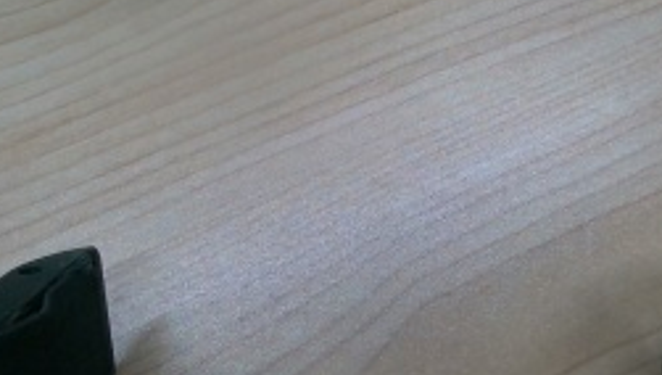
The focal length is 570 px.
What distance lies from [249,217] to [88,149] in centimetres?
3.8

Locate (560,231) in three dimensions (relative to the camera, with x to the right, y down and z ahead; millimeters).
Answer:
(43, 8, 108)

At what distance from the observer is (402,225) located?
0.109 m

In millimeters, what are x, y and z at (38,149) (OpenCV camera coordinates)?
(-61, -8, 119)

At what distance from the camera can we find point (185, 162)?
0.117m

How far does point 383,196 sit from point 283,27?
0.165ft

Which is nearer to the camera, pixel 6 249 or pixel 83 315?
pixel 83 315

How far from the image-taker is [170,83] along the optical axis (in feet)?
0.420

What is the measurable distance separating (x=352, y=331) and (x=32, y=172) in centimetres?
7.2

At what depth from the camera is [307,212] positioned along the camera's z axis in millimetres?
111

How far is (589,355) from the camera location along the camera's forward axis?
0.313 ft

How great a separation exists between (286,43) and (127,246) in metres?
0.058

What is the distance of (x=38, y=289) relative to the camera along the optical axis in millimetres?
70

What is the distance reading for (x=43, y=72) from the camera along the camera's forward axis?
5.12 inches

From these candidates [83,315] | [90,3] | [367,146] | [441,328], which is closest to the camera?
[83,315]

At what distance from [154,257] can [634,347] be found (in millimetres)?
87

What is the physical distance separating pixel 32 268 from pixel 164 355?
0.096 ft

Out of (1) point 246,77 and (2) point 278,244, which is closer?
(2) point 278,244

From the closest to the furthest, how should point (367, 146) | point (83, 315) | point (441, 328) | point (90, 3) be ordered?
point (83, 315)
point (441, 328)
point (367, 146)
point (90, 3)

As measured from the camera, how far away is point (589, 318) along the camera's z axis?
0.324ft

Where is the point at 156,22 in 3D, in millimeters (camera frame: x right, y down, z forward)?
(-41, -38, 138)

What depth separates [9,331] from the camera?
62 mm
